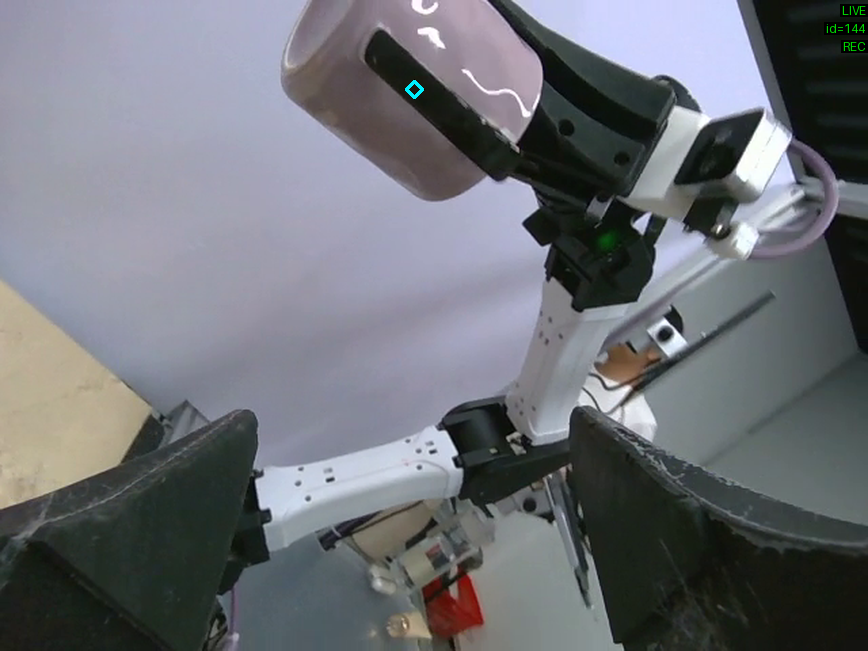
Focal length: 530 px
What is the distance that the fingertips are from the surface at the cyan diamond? 13 centimetres
